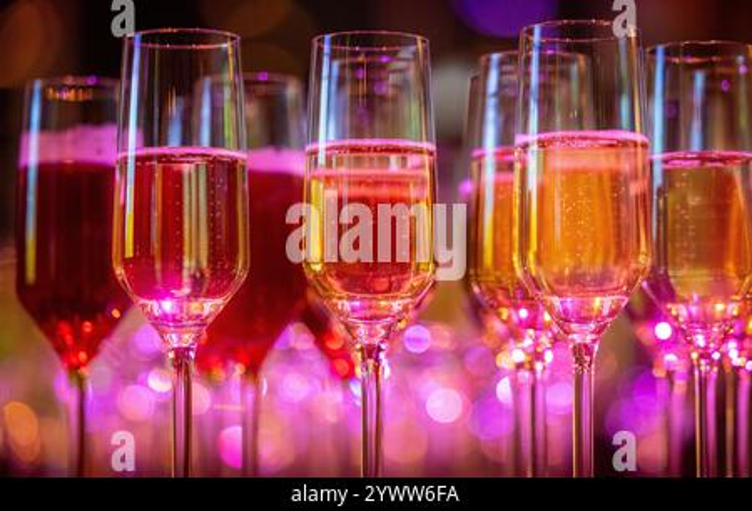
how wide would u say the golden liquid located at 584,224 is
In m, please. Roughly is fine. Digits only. 0.05
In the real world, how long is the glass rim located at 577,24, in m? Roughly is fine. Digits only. 0.05
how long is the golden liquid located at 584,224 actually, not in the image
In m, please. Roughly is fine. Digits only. 0.08
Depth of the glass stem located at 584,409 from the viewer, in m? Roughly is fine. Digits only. 0.83
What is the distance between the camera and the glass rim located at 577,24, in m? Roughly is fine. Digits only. 0.84
